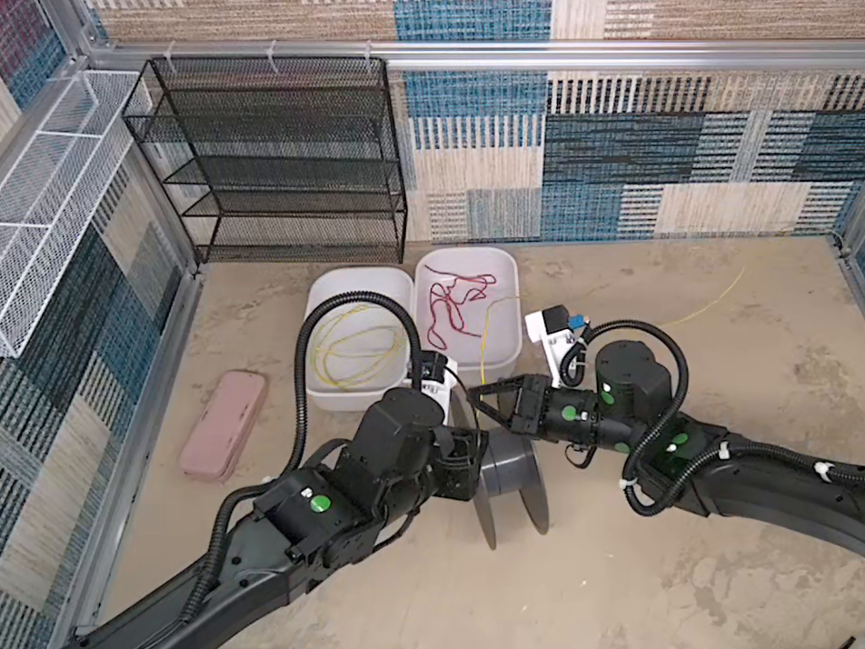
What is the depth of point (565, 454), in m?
0.731
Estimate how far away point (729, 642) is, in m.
0.815
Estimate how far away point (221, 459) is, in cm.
94.0
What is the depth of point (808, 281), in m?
1.192
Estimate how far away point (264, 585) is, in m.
0.492
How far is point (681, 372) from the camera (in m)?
0.690
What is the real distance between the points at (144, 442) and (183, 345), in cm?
17.0
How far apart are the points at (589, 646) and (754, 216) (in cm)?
80.7
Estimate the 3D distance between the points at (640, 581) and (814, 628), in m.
0.209
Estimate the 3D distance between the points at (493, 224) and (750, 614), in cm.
74.1
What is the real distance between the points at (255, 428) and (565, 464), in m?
0.502
